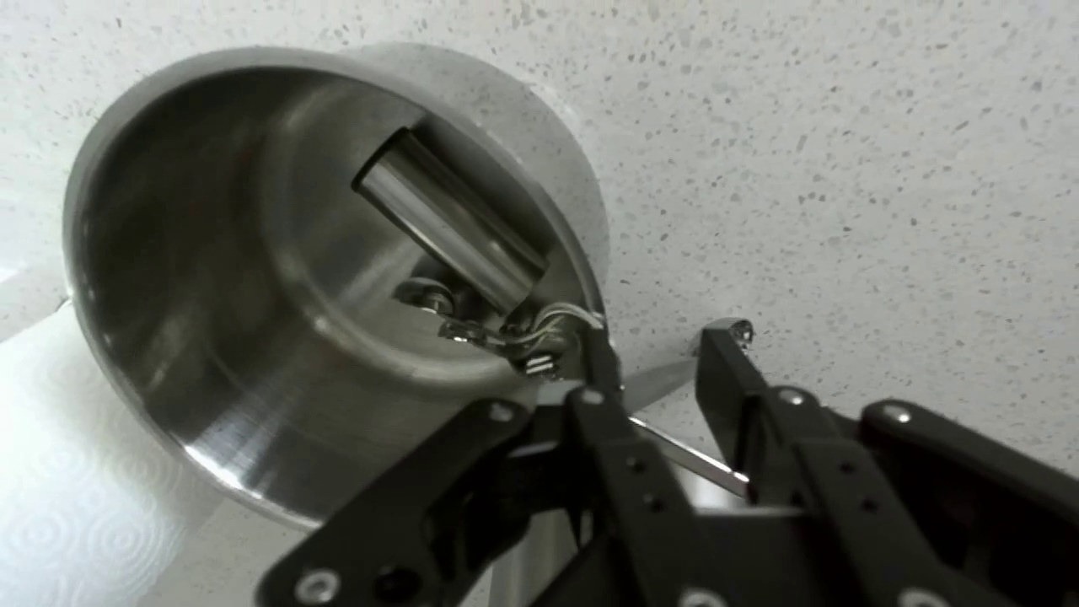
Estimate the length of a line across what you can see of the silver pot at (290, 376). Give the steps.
Actual size ≈ 18.4 cm
Opposite edges: (108, 374), (551, 112)
Apparent size = √((551 - 108)² + (374 - 112)²) = 515 px
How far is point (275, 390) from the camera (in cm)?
26.1
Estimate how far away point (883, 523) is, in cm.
8.4
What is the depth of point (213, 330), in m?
0.248
